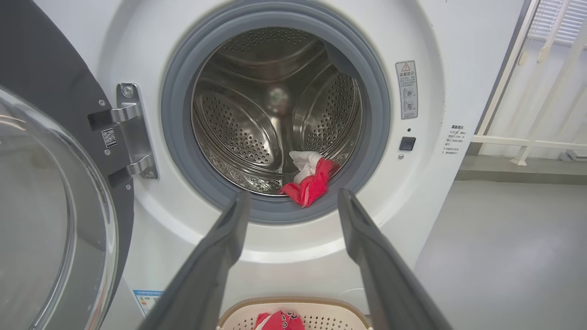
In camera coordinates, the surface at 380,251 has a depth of 6.9 cm.
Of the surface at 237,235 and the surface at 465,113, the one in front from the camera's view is the surface at 237,235.
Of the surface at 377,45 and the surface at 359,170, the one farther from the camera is the surface at 359,170.
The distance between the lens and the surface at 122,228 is 28.8 cm.
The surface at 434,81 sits 30.5 cm from the camera.
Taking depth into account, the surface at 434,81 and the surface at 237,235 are 34.5 cm apart.
